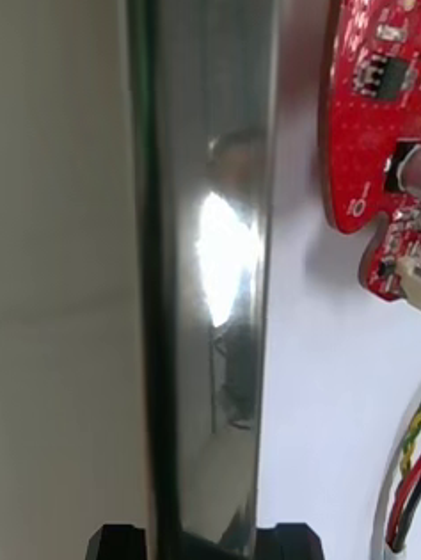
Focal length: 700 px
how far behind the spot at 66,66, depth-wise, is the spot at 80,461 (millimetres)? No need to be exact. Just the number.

48

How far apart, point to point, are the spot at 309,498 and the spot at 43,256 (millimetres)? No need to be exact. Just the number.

122

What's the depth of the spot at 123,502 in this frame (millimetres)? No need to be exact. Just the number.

175

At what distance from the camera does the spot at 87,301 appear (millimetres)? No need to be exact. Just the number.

141

